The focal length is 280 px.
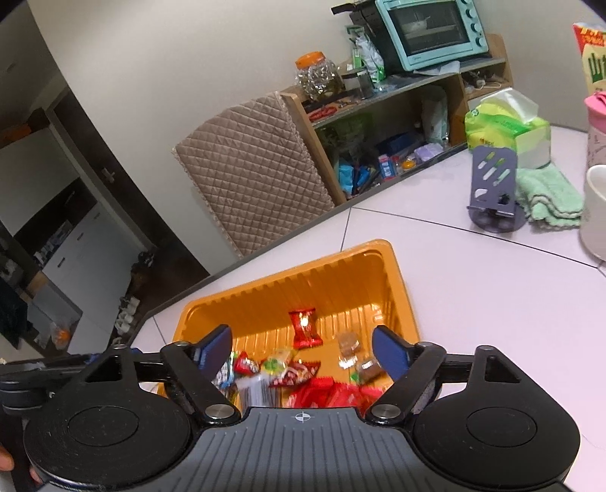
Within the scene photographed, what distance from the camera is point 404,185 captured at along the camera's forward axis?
45.3 cm

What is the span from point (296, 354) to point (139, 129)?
3.846ft

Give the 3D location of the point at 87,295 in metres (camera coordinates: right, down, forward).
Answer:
(-1.780, 0.281, 1.813)

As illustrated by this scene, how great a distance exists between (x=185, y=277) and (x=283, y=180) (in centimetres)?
154.9

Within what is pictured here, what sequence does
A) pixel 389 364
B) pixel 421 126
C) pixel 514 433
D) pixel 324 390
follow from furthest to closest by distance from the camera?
pixel 421 126 → pixel 324 390 → pixel 389 364 → pixel 514 433

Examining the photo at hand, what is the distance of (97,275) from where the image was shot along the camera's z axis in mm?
2008

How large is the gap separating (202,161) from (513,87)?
1.28m

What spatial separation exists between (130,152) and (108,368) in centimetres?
129.0

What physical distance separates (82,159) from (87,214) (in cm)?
65.4

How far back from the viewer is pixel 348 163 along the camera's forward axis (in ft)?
3.36

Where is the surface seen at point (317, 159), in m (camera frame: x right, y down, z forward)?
(0.047, -0.346, 0.919)

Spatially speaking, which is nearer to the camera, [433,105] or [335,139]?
[433,105]

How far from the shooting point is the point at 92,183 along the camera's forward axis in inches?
88.78

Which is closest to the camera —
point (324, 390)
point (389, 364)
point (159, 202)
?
point (389, 364)

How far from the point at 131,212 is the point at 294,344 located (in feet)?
10.13

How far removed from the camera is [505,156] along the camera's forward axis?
0.827ft

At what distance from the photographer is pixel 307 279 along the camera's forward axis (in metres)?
0.31

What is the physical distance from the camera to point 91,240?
2082 millimetres

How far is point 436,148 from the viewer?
919 mm

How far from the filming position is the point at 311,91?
34.62 inches

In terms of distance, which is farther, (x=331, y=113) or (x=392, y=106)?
(x=392, y=106)

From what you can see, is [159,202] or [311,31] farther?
[159,202]

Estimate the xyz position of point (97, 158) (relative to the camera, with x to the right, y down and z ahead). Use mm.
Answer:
(-2174, -1090, 2239)
